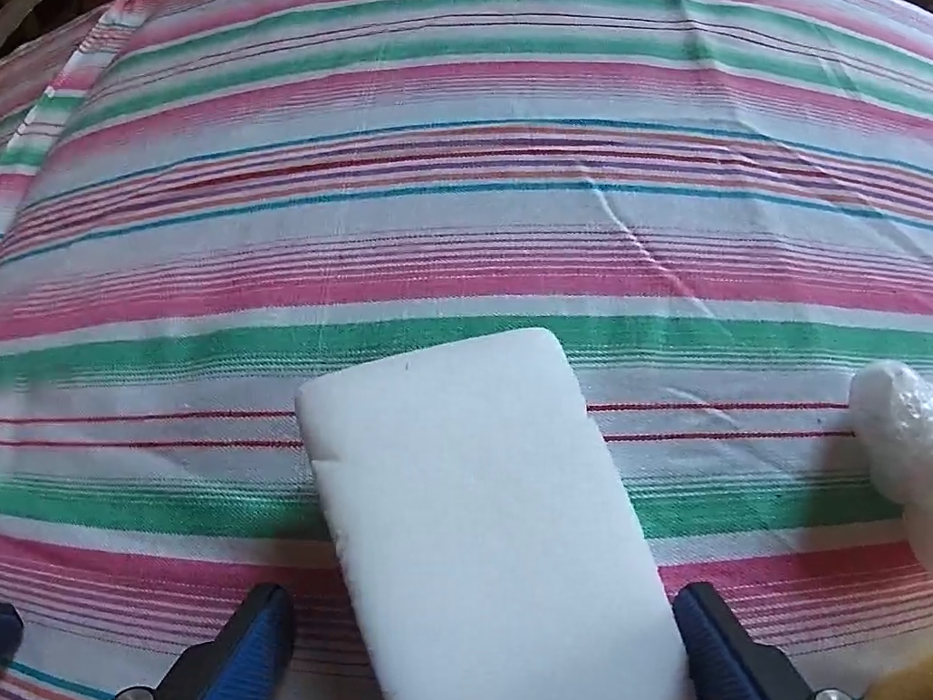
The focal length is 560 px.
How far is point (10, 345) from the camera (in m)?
0.15
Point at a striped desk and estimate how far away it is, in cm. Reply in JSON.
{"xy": [492, 182], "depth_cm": 15.3}
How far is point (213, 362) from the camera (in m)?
0.14
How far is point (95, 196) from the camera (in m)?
0.17
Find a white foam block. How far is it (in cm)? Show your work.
Location: (492, 571)
Opposite edges: (361, 633), (643, 532)
Apparent size = √((643 − 361)² + (633 − 532)²) = 300 px
Real size ≈ 5.4 cm
Depth = focal length × real size / apparent size = 560 × 5.4 / 300 = 10.1 cm
